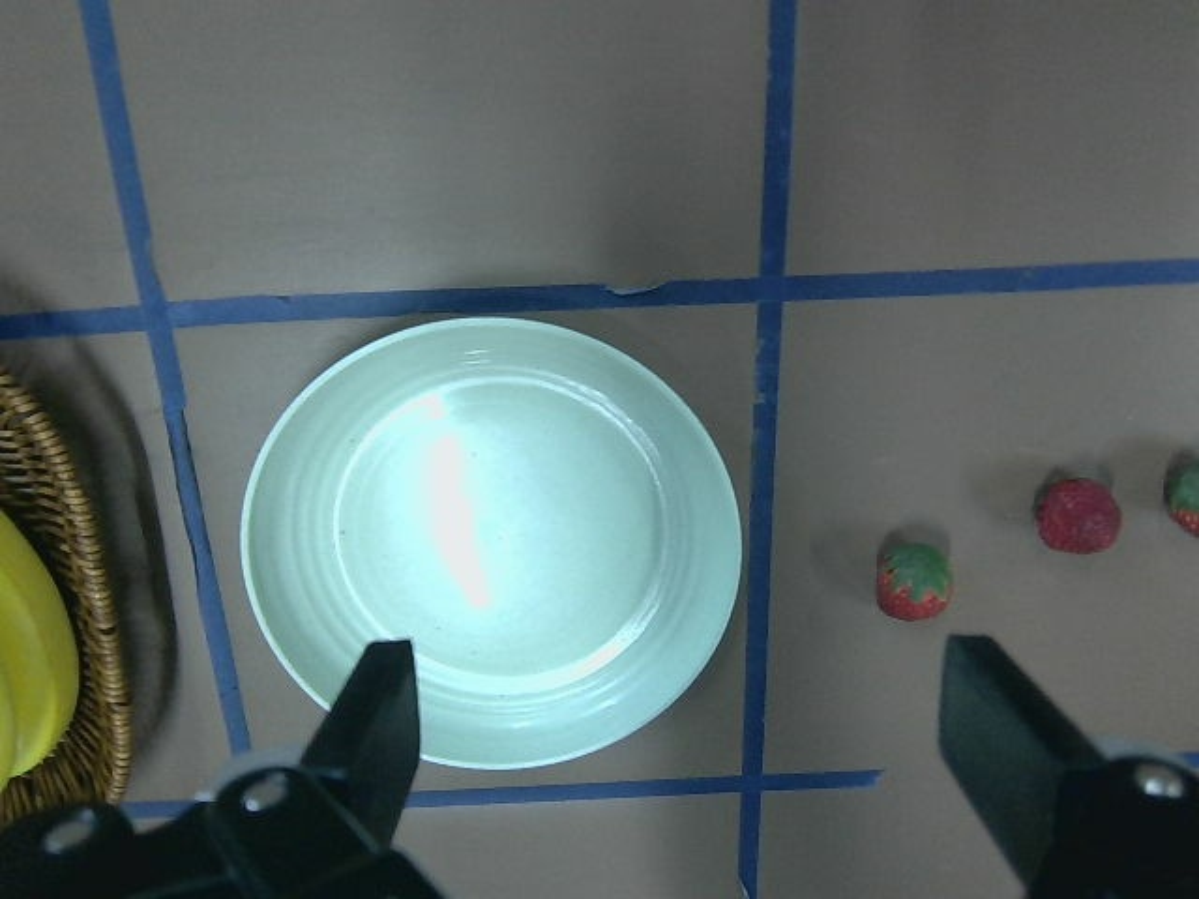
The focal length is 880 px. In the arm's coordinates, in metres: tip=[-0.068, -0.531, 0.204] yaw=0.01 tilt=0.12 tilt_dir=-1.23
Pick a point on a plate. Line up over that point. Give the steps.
Plate: pixel (493, 491)
Where the gripper would land: (635, 397)
Error right in the image ≈ -0.058 m
Error up in the image ≈ -0.041 m
Image right, in the arm's axes = (cos(yaw), sin(yaw)) = (cos(0.01), sin(0.01)) = (1.000, 0.010)
Image up, in the arm's axes = (-sin(yaw), cos(yaw)) = (-0.010, 1.000)
Move = error right × image right + error up × image up = -0.058 × (1.000, 0.010) + (-0.041) × (-0.010, 1.000) = (-0.058, -0.042) m
Goal = tip + move = (-0.068, -0.531) + (-0.058, -0.042) = (-0.126, -0.573) m
Distance to move = √((-0.058)² + (-0.042)²) = 0.072 m
Lined up already (within 0.02 m)? 0.072 ≥ 0.02, so no
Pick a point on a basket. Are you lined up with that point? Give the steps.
Basket: pixel (44, 497)
Where the gripper would land: (635, 397)
Error right in the image ≈ -0.235 m
Error up in the image ≈ -0.035 m
Image right, in the arm's axes = (cos(yaw), sin(yaw)) = (cos(0.01), sin(0.01)) = (1.000, 0.010)
Image up, in the arm's axes = (-sin(yaw), cos(yaw)) = (-0.010, 1.000)
Move = error right × image right + error up × image up = -0.235 × (1.000, 0.010) + (-0.035) × (-0.010, 1.000) = (-0.235, -0.037) m
Goal = tip + move = (-0.068, -0.531) + (-0.235, -0.037) = (-0.303, -0.568) m
Distance to move = √((-0.235)² + (-0.037)²) = 0.238 m
Lined up (within 0.02 m)? 0.238 ≥ 0.02, so no
